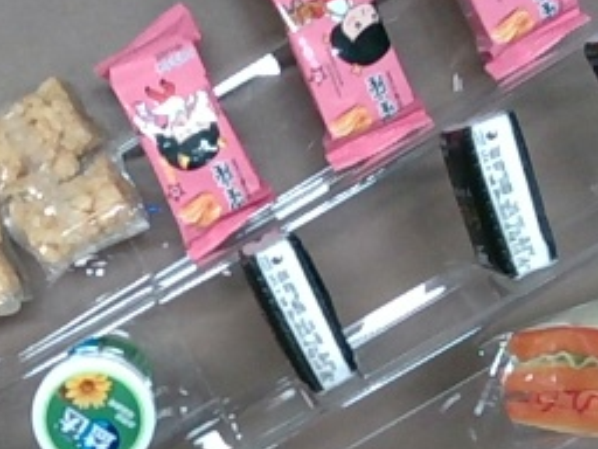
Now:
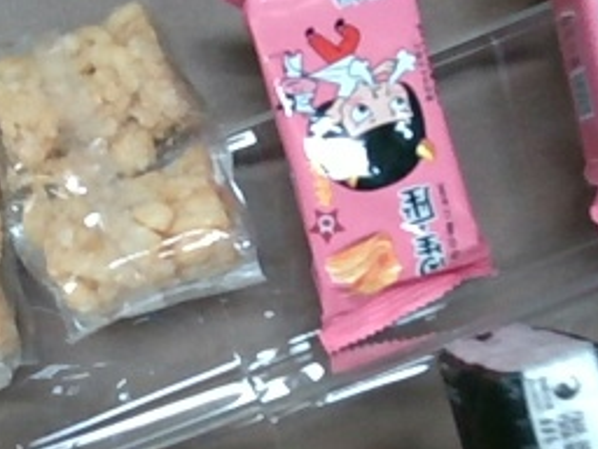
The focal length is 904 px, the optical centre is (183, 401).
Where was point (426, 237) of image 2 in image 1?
[230, 189]
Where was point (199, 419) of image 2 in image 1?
[129, 310]
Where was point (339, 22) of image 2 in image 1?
[162, 80]
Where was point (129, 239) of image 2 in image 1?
[71, 218]
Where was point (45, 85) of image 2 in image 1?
[9, 136]
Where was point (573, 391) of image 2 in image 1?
[280, 259]
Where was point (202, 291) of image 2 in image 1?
[116, 239]
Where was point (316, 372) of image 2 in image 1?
[199, 275]
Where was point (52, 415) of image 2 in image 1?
[45, 325]
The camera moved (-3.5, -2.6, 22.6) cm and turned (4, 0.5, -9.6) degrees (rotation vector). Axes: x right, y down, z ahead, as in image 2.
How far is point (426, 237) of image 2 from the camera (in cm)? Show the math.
Match in image 1: (230, 189)
Lens distortion: small
Corrected for the turn = (230, 189) rotated by (-4, -0.5, 9.6) degrees = (251, 264)
Shift in x = 251 - 426 = -175 px
Pixels from centre = 251 - 183 = 68 px
Depth = (focal length × move right - pixels from centre × move ahead) / shift = (904 × (-3.5) - 68 × 22.6) / (-175) = (-3164 - 1536.8) / (-175) = -4700.8 / (-175) = 26.9 cm
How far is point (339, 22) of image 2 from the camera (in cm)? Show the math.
Match in image 1: (162, 80)
Lens distortion: small
Corrected for the turn = (162, 80) rotated by (-4, -0.5, 9.6) degrees = (202, 150)
Shift in x = 202 - 339 = -137 px
Pixels from centre = 202 - 183 = 19 px
Depth = (focal length × move right - pixels from centre × move ahead) / shift = (904 × (-3.5) - 19 × 22.6) / (-137) = (-3164 - 429.4) / (-137) = -3593.4 / (-137) = 26.2 cm
